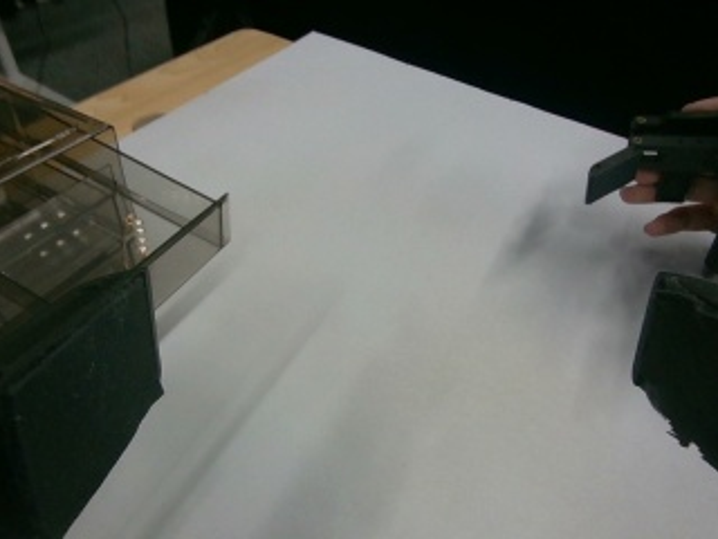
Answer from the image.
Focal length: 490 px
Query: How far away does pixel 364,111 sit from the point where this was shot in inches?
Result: 18.9
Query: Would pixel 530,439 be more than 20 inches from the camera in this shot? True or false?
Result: False.
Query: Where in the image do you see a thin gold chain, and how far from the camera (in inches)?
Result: No thin gold chain in view.
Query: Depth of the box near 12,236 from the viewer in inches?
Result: 7.9
